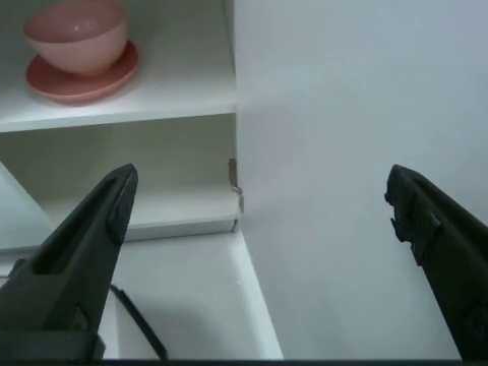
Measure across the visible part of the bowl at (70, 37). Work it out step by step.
Actual span ≈ 13.3 cm
Edges: (26, 37), (126, 37)
Span in pixels = 126 − 26 = 100 px
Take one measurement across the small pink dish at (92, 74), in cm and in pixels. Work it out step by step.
Actual span ≈ 15.4 cm
Edges: (29, 84), (137, 67)
Span in pixels = √((137 − 29)² + (84 − 67)²) = 109 px
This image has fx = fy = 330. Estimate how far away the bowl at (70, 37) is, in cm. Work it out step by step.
Depth = focal length × actual span / span in pixels = 330 × 13.3 / 100 = 43.9 cm
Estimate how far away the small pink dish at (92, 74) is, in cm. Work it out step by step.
Depth = focal length × actual span / span in pixels = 330 × 15.4 / 109 = 46.6 cm
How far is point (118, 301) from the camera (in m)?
0.69
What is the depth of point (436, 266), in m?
0.09
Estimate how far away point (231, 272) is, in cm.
72.1
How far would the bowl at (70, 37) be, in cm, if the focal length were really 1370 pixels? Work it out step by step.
Depth = focal length × actual span / span in pixels = 1370 × 13.3 / 100 = 182.2 cm
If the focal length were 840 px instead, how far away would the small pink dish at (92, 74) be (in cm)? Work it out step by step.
Depth = focal length × actual span / span in pixels = 840 × 15.4 / 109 = 118.7 cm
